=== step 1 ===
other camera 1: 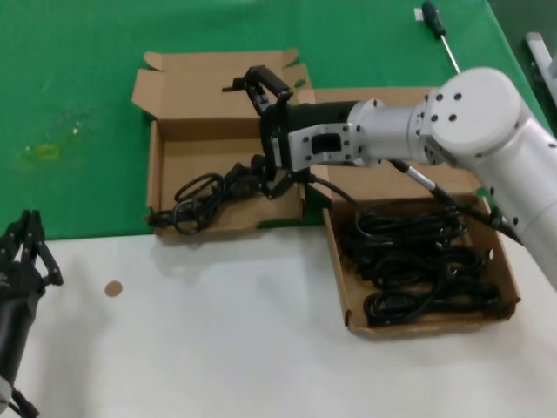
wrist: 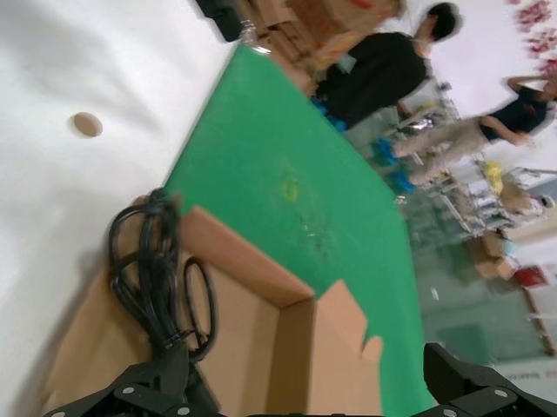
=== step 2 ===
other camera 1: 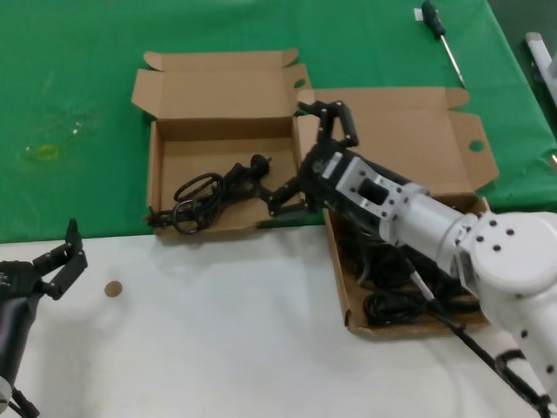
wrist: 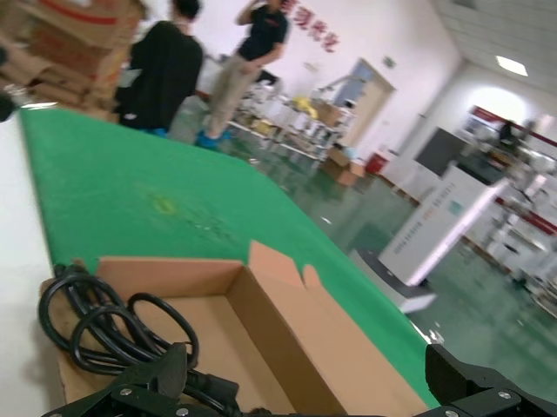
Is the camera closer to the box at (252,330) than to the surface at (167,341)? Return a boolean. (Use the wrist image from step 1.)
false
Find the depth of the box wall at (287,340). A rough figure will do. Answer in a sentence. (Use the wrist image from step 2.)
The range from the camera to the box wall at (287,340) is 37 centimetres.
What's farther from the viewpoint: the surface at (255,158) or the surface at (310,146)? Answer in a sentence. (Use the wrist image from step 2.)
Between the surface at (255,158) and the surface at (310,146), the one lying at greater depth is the surface at (310,146).
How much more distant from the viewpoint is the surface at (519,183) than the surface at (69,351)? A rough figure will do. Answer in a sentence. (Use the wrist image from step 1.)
Behind the surface at (69,351), at a greater camera distance, sits the surface at (519,183), by 420 centimetres.
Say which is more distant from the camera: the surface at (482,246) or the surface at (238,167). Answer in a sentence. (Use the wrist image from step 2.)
Of the surface at (482,246) and the surface at (238,167), the more distant from the viewpoint is the surface at (482,246).
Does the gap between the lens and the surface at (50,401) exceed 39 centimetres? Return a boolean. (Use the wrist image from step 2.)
false
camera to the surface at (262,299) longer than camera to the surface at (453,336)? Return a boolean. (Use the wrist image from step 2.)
false
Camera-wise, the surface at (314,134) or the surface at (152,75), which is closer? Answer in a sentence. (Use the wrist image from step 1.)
Out of the surface at (314,134) and the surface at (152,75), closest to the camera is the surface at (152,75).
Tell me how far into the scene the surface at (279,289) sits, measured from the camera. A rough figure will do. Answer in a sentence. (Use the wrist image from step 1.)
The photo places the surface at (279,289) at a depth of 38 centimetres.
